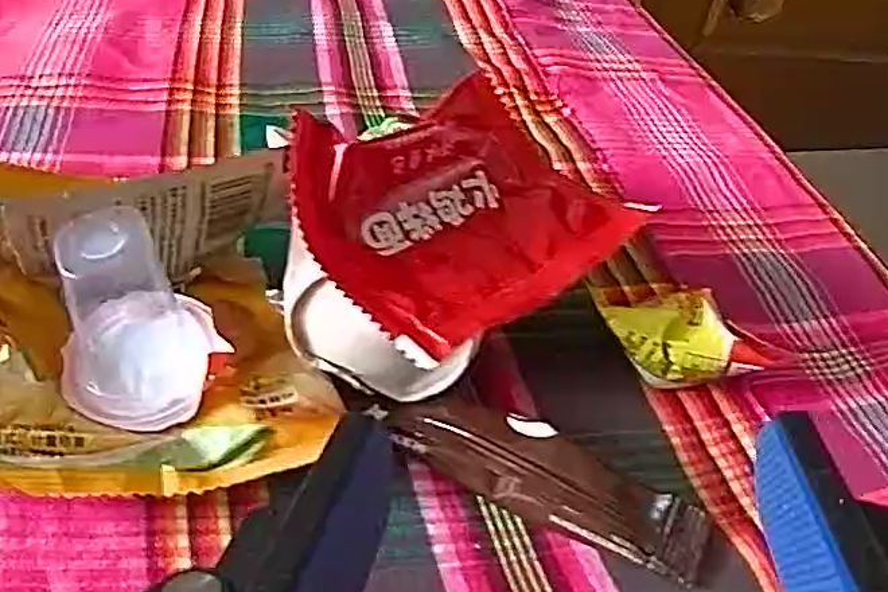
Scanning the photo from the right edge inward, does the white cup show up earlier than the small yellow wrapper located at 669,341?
No
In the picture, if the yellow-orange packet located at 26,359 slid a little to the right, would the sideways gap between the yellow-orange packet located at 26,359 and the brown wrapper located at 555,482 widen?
No
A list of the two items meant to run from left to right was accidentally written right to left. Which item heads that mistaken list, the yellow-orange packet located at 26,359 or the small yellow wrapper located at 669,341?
The small yellow wrapper
